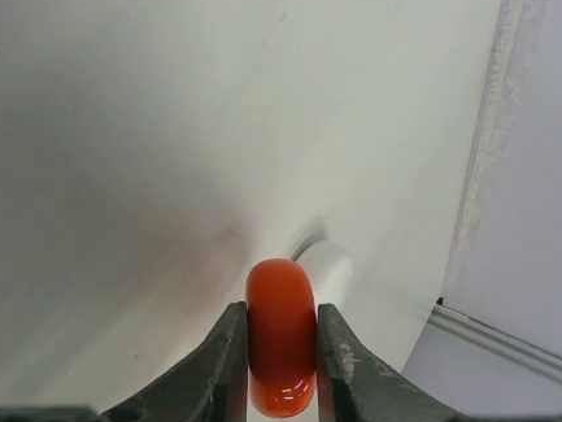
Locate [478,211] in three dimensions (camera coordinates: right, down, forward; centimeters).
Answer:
(24.5, 0.0, 62.5)

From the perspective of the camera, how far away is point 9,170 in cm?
9.6

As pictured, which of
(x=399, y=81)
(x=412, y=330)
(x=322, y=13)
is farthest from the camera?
(x=412, y=330)

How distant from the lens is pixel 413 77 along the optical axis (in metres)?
0.284

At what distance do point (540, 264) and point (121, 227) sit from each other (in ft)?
2.081

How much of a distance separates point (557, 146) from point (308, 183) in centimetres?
37.5

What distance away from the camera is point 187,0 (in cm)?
12.0

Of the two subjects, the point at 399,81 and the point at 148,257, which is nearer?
the point at 148,257

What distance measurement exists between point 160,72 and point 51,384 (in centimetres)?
8.2

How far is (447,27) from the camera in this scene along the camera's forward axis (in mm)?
304

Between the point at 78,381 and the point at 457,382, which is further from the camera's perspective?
the point at 457,382

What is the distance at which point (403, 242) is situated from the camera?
0.424 metres

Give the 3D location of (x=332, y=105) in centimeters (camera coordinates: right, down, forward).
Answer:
(2.1, -4.2, 20.8)

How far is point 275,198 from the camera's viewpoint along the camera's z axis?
19.5 cm

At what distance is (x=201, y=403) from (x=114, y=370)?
78 millimetres

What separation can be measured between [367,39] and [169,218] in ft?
0.402

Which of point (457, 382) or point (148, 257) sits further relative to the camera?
point (457, 382)

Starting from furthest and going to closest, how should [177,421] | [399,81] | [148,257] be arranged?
1. [399,81]
2. [148,257]
3. [177,421]

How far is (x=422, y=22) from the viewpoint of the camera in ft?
0.867

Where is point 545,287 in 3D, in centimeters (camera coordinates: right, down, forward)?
(35.8, 10.3, 66.8)

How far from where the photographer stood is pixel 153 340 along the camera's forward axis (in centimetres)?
15.8

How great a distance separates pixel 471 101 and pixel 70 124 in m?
0.410

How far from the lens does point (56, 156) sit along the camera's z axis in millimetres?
104
